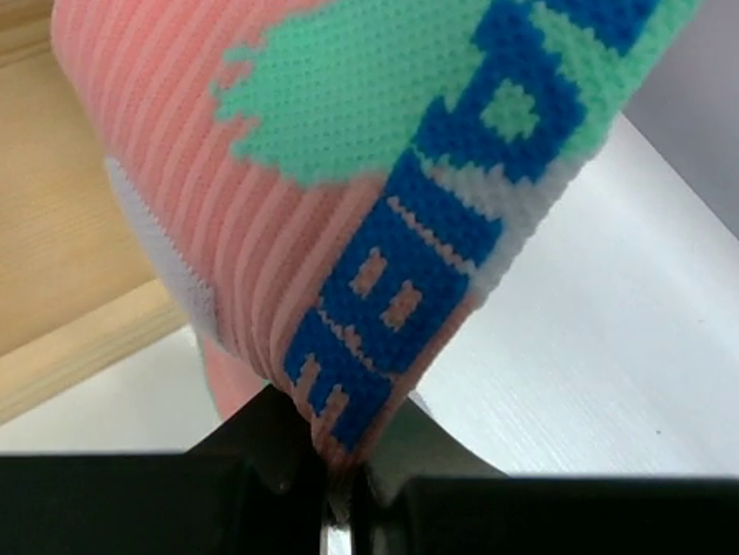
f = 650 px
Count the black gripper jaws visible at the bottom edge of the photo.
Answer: Two jaws
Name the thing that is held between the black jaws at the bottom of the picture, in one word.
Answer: Sock
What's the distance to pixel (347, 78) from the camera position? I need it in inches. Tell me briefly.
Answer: 3 inches or so.
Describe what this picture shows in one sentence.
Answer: A black gripper holds a pink knitted sock with a green patch and blue lettering above a white surface, with light-coloured wood at the left.
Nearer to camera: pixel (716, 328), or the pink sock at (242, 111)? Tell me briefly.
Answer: The pink sock at (242, 111) is the nearer one.
